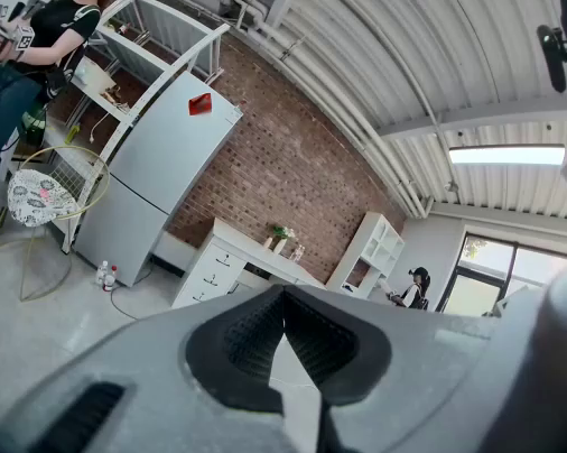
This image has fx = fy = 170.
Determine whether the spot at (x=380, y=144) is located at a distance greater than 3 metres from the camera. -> no
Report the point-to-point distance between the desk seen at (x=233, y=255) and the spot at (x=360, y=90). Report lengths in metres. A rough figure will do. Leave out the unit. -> 2.3
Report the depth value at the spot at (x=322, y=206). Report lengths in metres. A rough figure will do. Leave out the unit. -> 2.2
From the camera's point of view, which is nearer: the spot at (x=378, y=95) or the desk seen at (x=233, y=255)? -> desk seen at (x=233, y=255)
